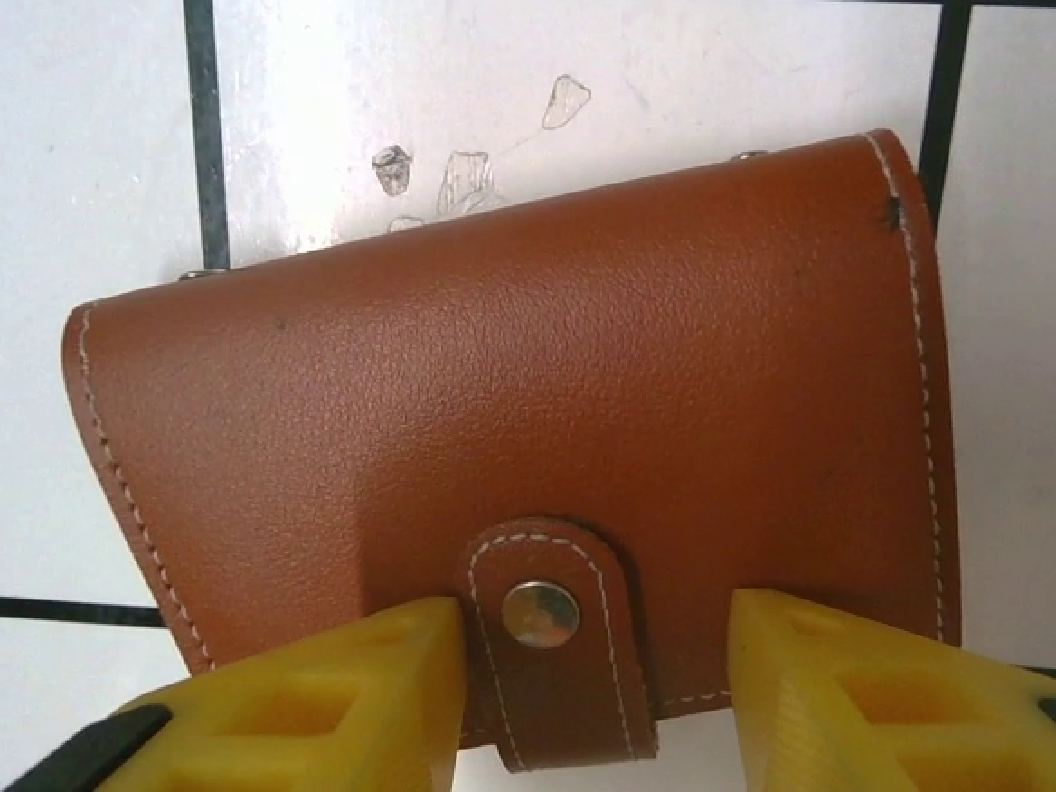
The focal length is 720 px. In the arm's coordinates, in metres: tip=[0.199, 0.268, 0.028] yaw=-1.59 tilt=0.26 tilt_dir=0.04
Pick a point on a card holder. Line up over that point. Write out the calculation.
Card holder: pixel (527, 414)
Where the gripper would land: (593, 629)
Offset right in the picture ≈ -0.008 m
Offset up in the picture ≈ 0.030 m
Picture right, in the arm's axes = (cos(yaw), sin(yaw)) = (cos(-1.59), sin(-1.59)) = (-0.019, -1.000)
Picture up, in the arm's axes = (-sin(yaw), cos(yaw)) = (1.000, -0.019)
Move = offset right × picture right + offset up × picture up = -0.008 × (-0.019, -1.000) + 0.030 × (1.000, -0.019) = (0.030, 0.007) m
Target = tip + move = (0.199, 0.268) + (0.030, 0.007) = (0.229, 0.275) m
Length of the move = √(0.030² + 0.007²) = 0.031 m
Lined up already (within 0.02 m)? 0.031 ≥ 0.02, so no
